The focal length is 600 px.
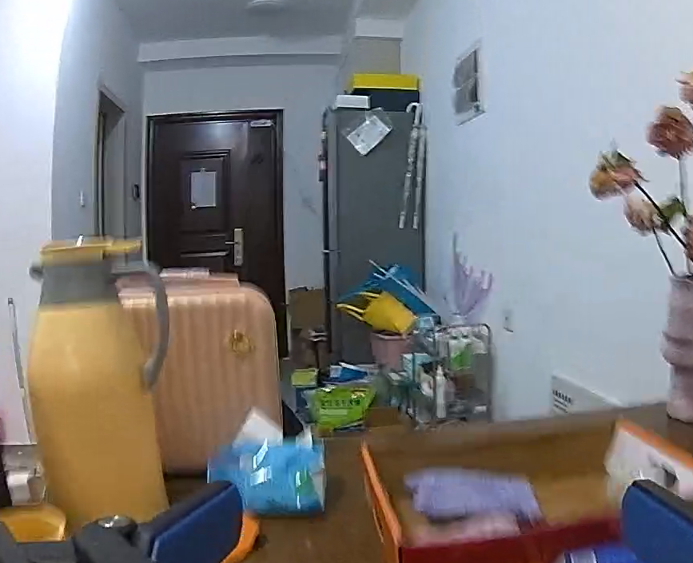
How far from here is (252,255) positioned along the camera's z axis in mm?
4993

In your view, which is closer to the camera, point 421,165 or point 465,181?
point 465,181

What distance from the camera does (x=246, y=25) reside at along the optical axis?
4290 mm

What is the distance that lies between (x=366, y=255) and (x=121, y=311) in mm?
2809

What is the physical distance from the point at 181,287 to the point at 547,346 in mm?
1455

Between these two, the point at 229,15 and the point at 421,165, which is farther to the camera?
the point at 229,15

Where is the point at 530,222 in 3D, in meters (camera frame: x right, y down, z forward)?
(0.639, -0.215, 2.025)

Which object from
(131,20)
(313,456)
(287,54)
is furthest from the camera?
(287,54)

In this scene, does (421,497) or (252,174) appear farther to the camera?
(252,174)

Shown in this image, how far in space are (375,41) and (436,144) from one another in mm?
1206

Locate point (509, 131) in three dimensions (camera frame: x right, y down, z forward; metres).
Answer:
(0.607, -0.584, 2.179)

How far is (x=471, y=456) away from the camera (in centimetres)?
66.3

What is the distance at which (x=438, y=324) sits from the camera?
8.699ft

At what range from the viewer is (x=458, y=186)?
9.204 feet

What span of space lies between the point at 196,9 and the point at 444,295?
2.731 metres

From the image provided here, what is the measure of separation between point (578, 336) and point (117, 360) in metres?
1.464

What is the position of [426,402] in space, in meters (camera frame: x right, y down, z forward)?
(0.340, 0.518, 2.522)

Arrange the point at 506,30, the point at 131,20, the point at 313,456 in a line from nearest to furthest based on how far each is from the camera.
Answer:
the point at 313,456 < the point at 506,30 < the point at 131,20

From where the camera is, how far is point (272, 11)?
4050 millimetres

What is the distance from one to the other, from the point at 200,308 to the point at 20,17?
279.6 centimetres

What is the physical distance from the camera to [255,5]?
390.4 cm

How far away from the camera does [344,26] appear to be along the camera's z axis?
4362 mm

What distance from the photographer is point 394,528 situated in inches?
17.74
